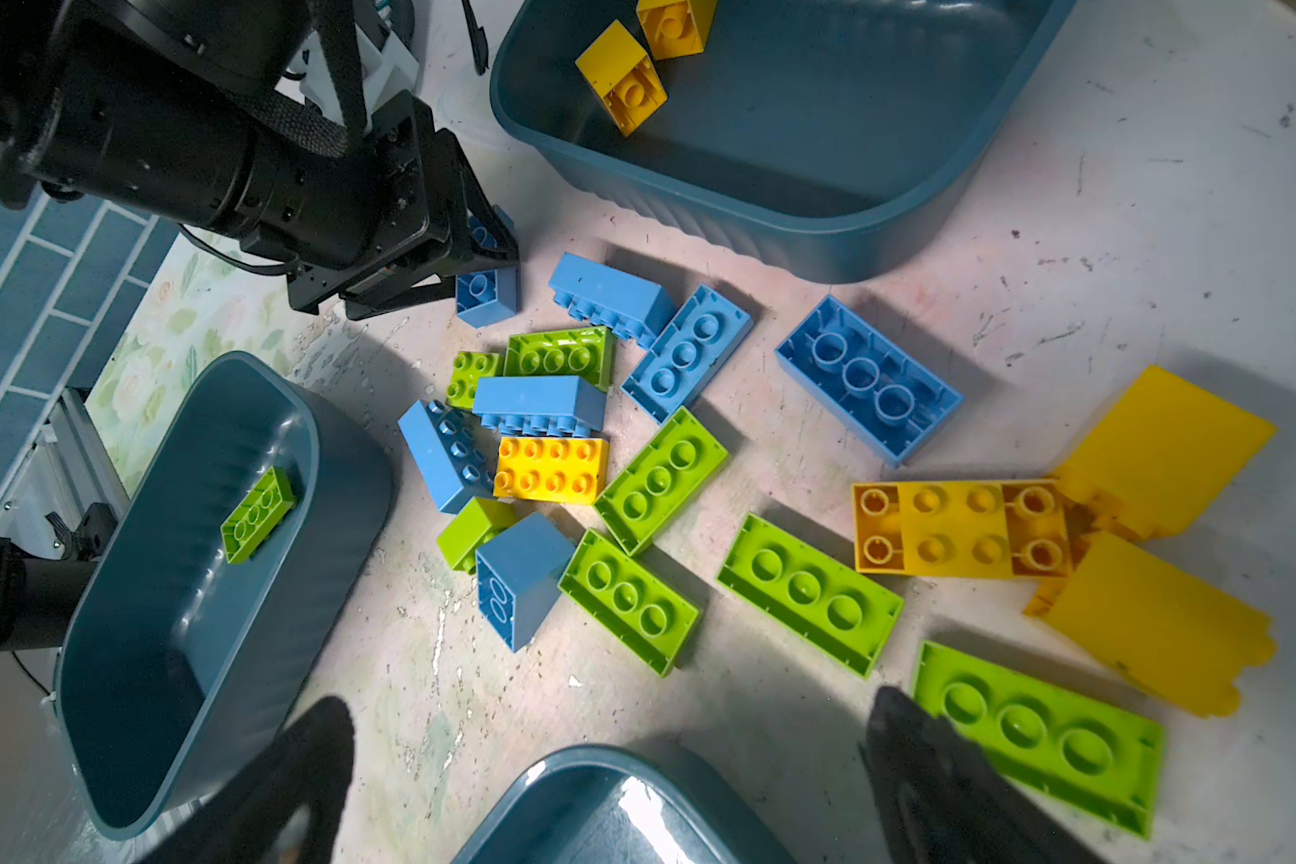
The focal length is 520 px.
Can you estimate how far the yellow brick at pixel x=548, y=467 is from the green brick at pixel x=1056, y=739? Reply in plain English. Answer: Straight-line distance, the green brick at pixel x=1056, y=739 to the yellow brick at pixel x=548, y=467: 21.7cm.
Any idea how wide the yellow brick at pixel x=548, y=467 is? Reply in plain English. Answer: The yellow brick at pixel x=548, y=467 has a width of 3.1cm.
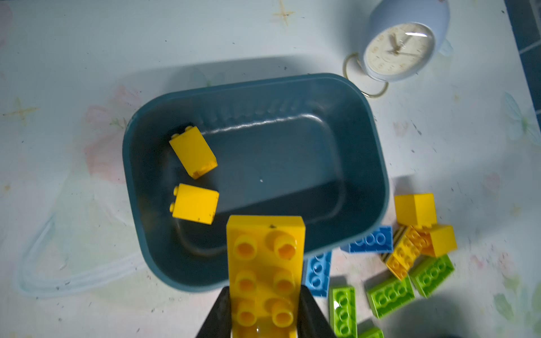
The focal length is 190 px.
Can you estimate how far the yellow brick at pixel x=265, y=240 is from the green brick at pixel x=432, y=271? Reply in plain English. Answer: Straight-line distance, the green brick at pixel x=432, y=271 to the yellow brick at pixel x=265, y=240: 33.1cm.
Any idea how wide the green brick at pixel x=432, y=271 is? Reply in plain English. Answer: The green brick at pixel x=432, y=271 has a width of 3.8cm.
